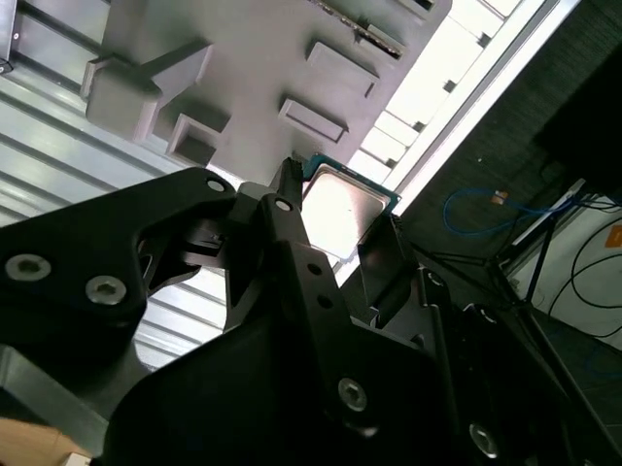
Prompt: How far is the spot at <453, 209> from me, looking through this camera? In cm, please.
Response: 135.3 cm

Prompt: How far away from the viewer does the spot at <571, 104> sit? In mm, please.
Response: 1135 mm

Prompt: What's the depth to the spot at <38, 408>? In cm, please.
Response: 6.1 cm

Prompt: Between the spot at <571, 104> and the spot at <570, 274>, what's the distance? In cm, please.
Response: 57.6 cm

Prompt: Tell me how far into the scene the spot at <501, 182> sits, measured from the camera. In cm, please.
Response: 129.0 cm

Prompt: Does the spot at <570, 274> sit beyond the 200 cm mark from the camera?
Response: no

